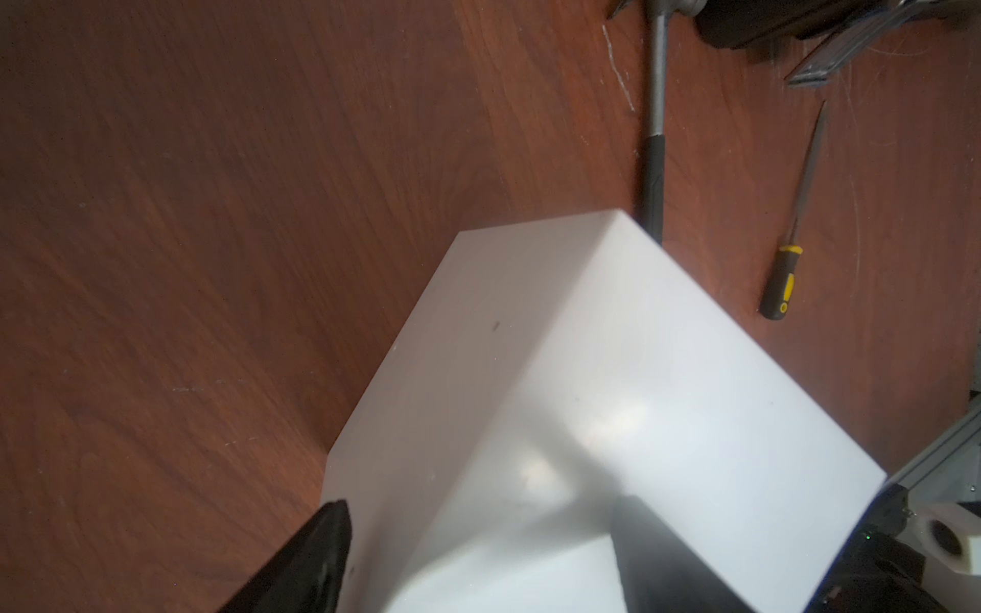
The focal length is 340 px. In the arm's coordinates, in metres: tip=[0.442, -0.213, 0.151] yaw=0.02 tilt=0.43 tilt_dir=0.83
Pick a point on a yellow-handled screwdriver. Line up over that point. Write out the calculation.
Yellow-handled screwdriver: pixel (778, 292)
Where the gripper would land: (484, 504)
Offset right in the picture ≈ 0.312 m
Offset up in the picture ≈ 0.030 m
Picture right, in the arm's axes = (cos(yaw), sin(yaw)) = (cos(0.02), sin(0.02)) = (1.000, 0.020)
Picture up, in the arm's axes = (-sin(yaw), cos(yaw)) = (-0.020, 1.000)
Move = offset right × picture right + offset up × picture up = 0.312 × (1.000, 0.020) + 0.030 × (-0.020, 1.000) = (0.311, 0.036) m
New position = tip + move = (0.442, -0.213) + (0.311, 0.036) = (0.753, -0.177) m
Distance to move = √(0.311² + 0.036²) = 0.313 m
Lined up to begin with (within 0.02 m)? 0.313 ≥ 0.02, so no
